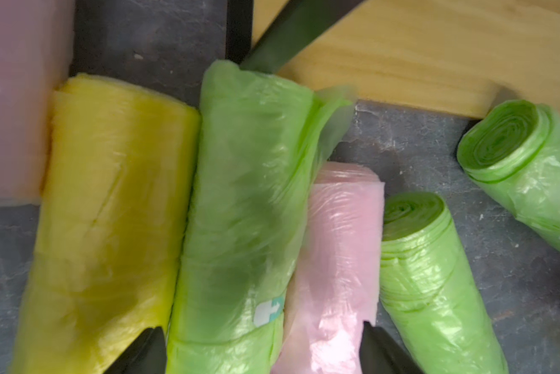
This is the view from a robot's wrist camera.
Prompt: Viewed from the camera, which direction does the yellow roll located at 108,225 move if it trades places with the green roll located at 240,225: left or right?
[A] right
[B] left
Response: A

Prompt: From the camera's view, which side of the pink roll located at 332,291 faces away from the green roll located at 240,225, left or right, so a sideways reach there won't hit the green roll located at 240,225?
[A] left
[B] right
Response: B

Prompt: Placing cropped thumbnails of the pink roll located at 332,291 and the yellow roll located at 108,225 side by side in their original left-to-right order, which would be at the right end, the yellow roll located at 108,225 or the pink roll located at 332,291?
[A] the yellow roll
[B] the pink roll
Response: B

